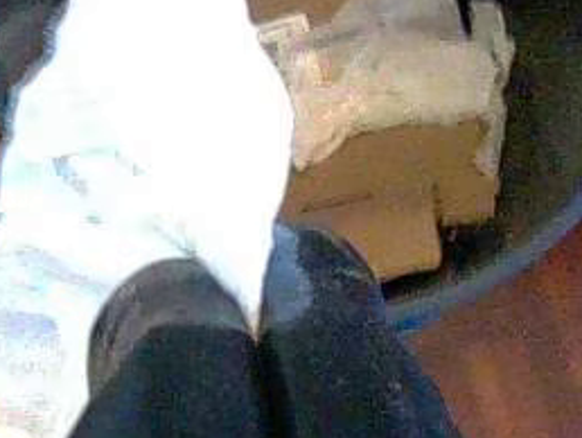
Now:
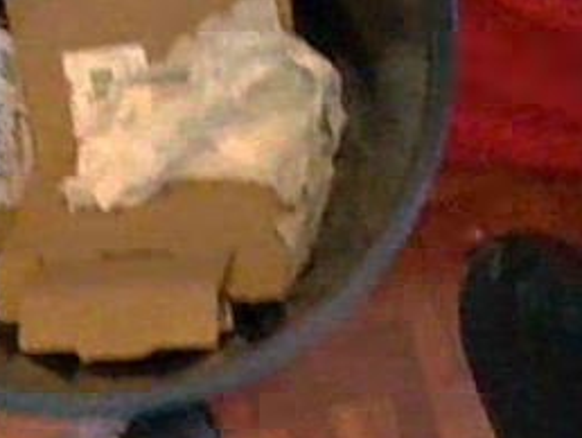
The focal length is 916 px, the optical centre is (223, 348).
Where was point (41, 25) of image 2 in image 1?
hidden
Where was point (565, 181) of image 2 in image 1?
out of view
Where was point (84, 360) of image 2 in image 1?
hidden
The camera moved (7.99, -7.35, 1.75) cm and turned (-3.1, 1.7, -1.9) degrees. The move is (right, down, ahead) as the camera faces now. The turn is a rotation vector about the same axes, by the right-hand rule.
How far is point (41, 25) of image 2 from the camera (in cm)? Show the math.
Match in image 1: hidden, so can't triangulate
Depth ≈ 48.0 cm
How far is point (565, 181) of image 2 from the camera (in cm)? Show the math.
Match in image 1: out of view, so can't triangulate
Depth ≈ 61.6 cm
